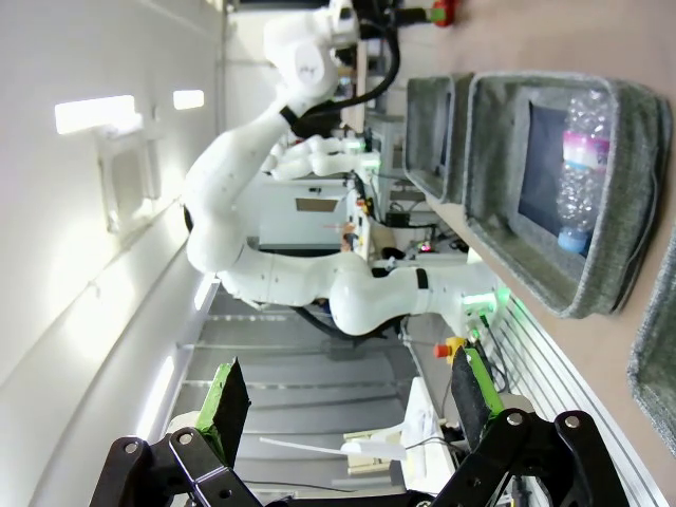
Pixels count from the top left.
Prompt: Can you measure the spot at pixel (x=190, y=36) to the spot at pixel (x=324, y=426)? (in feet)
Response: 14.7

Prompt: Can you measure the spot at pixel (x=574, y=230) to the spot at pixel (x=596, y=53)? (in feet)
Response: 0.7

Prompt: Can you measure the spot at pixel (x=391, y=220) to the spot at pixel (x=202, y=15)? (in feet)
Response: 13.2

Prompt: How far away from the viewer does the spot at pixel (x=574, y=230) sit? (in feet)
Response: 1.1

Prompt: How far does the spot at pixel (x=190, y=36) lie from the point of view of this shot? (in feet)
Response: 12.4

